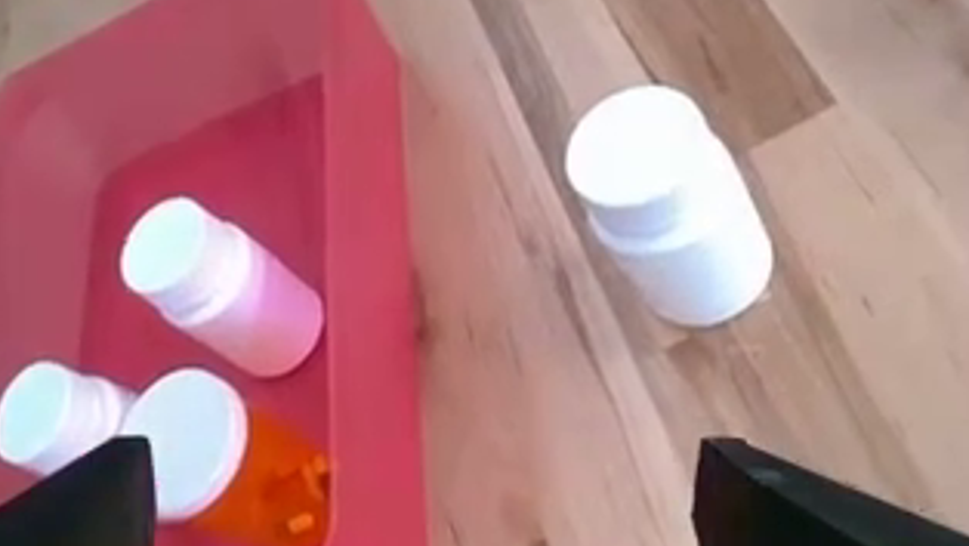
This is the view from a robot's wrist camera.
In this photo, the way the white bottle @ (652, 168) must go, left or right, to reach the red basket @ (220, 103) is left.
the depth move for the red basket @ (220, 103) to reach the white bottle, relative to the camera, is closer
